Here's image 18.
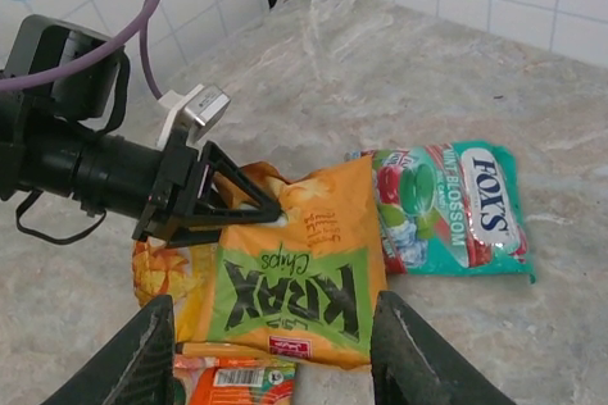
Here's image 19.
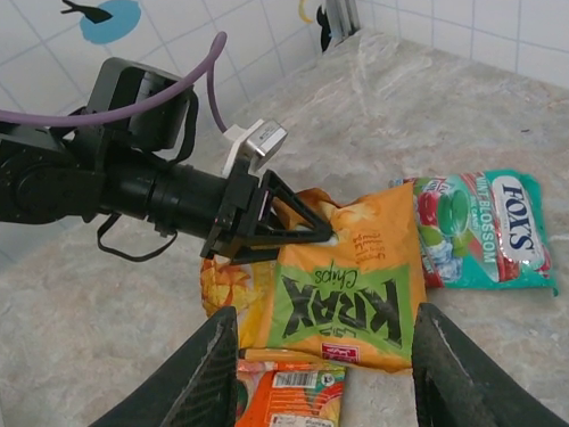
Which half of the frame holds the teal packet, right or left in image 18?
right
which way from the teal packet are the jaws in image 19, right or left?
left
